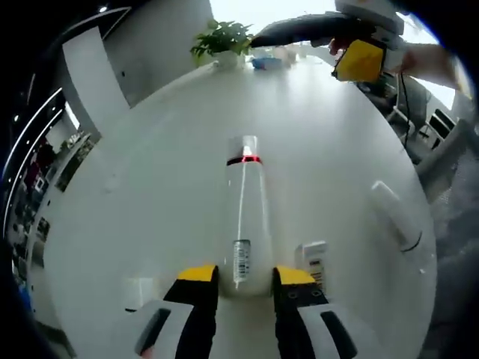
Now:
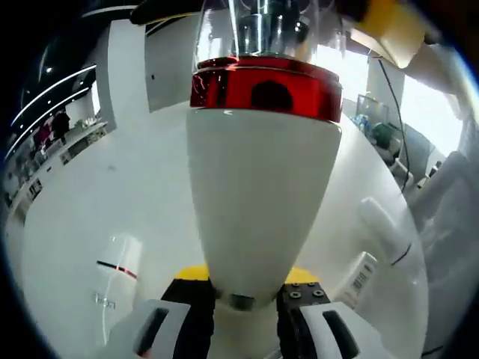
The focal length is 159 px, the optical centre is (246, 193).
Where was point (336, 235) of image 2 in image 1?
[346, 231]
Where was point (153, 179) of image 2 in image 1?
[145, 197]
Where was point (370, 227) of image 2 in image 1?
[382, 212]
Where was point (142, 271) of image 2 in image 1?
hidden
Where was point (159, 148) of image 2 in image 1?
[143, 155]
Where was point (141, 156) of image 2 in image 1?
[127, 170]
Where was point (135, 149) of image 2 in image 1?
[120, 163]
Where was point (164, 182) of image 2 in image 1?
[155, 199]
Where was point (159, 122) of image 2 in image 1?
[137, 121]
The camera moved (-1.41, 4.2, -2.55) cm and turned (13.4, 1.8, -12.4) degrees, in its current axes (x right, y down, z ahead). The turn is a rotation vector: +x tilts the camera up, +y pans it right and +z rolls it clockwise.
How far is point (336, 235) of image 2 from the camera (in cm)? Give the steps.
Same point in image 1: (346, 231)
Lens distortion: too large to triangulate
Depth ≈ 14.5 cm
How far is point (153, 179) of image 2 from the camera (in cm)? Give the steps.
Same point in image 1: (145, 197)
Lens distortion: too large to triangulate
Depth ≈ 22.1 cm
